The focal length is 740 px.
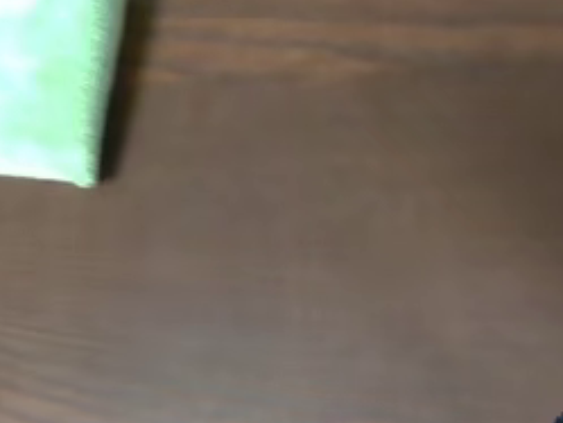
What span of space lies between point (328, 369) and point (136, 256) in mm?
102

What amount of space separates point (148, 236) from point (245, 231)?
4.7cm

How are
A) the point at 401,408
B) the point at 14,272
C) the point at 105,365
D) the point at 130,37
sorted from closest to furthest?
the point at 401,408
the point at 105,365
the point at 14,272
the point at 130,37

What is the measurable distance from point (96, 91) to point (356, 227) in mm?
134

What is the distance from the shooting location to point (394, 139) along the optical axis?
0.33 m

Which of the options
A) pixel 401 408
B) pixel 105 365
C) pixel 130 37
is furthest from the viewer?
pixel 130 37

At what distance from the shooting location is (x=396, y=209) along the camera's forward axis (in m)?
0.32

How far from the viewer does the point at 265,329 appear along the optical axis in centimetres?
31.6

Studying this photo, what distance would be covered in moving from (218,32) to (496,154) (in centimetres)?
14.5

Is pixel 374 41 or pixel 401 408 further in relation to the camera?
pixel 374 41

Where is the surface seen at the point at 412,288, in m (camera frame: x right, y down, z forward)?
(0.052, 0.031, 0.309)

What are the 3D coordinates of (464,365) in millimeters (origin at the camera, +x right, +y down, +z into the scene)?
(69, 59, 296)

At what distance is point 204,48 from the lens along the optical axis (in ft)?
1.20

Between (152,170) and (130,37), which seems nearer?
(152,170)

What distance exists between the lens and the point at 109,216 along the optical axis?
348 millimetres

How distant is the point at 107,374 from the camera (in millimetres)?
325

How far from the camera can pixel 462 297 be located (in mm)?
304

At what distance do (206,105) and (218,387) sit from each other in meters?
0.13

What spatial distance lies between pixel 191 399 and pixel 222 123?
12.8cm

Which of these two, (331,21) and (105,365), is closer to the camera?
(105,365)

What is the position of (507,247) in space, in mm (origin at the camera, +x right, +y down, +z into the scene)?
(88, 14, 306)

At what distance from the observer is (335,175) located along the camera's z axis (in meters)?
0.33

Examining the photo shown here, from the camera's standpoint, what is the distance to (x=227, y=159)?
34.4 cm
